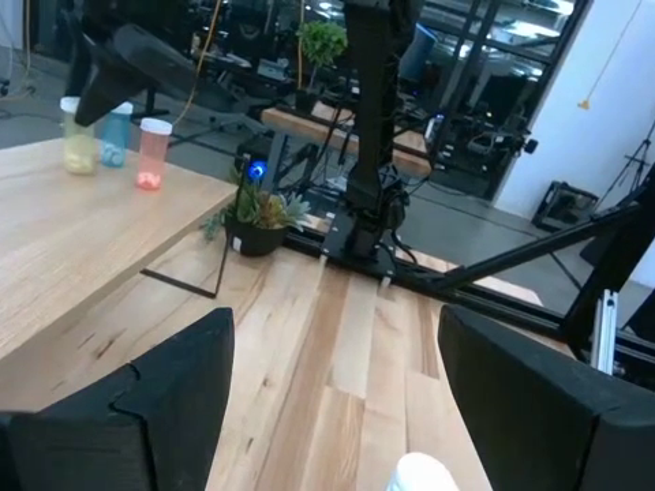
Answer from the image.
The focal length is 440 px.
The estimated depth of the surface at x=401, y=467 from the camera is 290 millimetres.
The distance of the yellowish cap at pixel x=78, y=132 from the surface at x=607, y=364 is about 744 millimetres.
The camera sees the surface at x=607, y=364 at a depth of 668 millimetres.
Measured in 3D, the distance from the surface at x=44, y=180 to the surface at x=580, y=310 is 754 millimetres.
